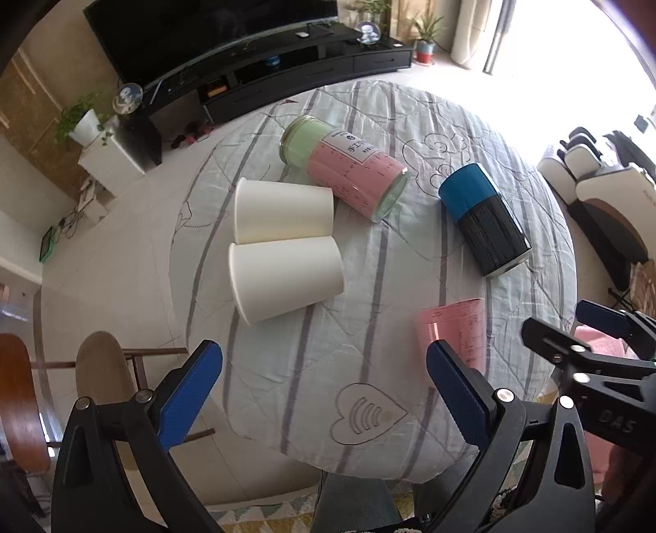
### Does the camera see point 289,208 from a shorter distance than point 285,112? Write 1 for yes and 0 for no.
1

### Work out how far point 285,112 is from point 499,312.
16 inches.

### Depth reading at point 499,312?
9 inches.

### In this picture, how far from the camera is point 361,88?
14 inches.

